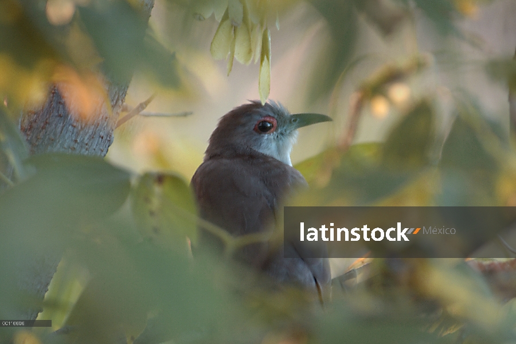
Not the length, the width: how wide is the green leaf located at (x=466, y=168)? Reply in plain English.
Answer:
Probably around 2.9 cm.
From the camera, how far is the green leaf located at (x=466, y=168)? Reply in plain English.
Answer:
The green leaf located at (x=466, y=168) sits about 37.0 cm away.
